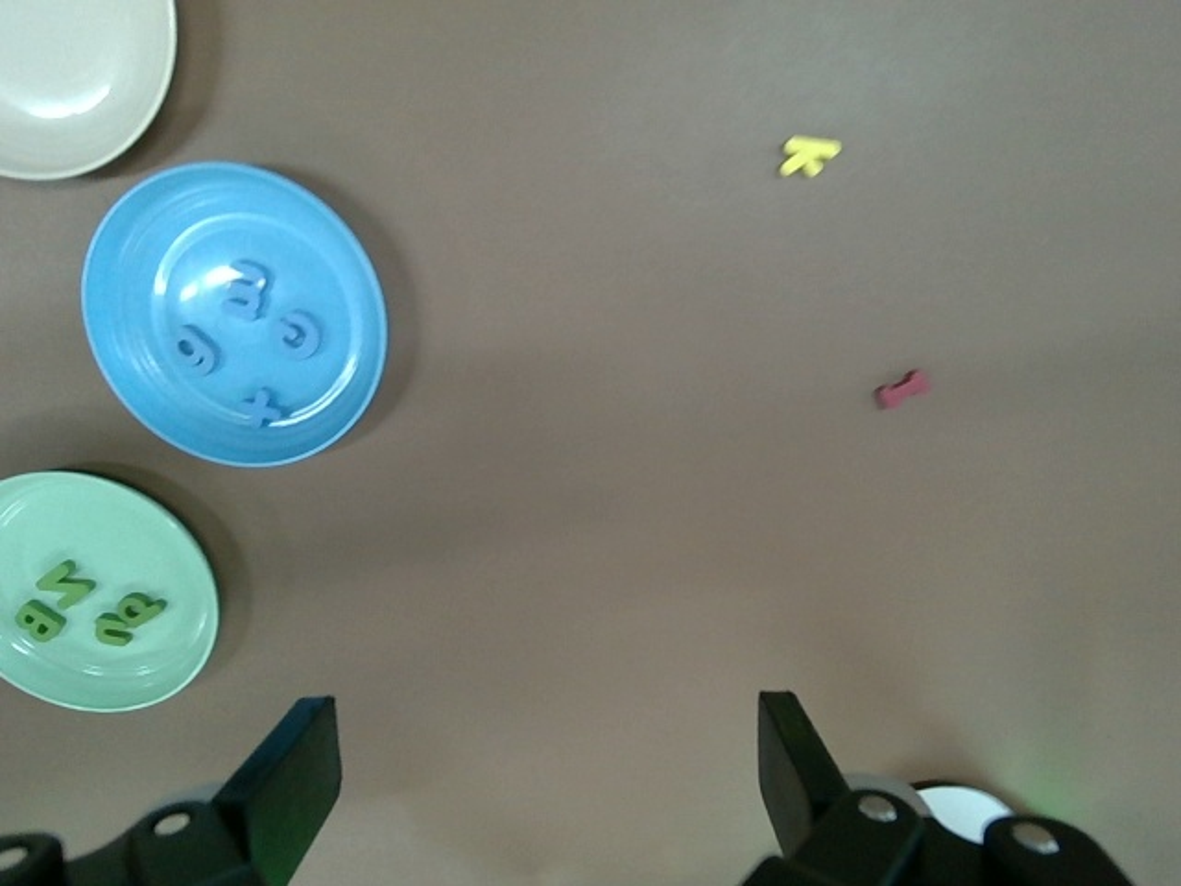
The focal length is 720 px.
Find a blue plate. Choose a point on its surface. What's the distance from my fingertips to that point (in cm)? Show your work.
Where the fingertips would meet: pixel (547, 706), depth ≈ 16.4 cm
Blue plate: pixel (235, 309), depth ≈ 48.6 cm
Ahead = object depth - fingertip depth = 48.6 - 16.4 = 32.2 cm
Right of the fingertips ≈ -23.5 cm
Down from the fingertips ≈ -15.3 cm
Straight-line distance = sqrt(ahead^2 + right^2 + down^2) = sqrt(32.2^2 + (-23.5)^2 + (-15.3)^2) = 42.7 cm
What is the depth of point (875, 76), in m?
0.447
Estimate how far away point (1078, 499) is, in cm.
53.3
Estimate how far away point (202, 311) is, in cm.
48.8
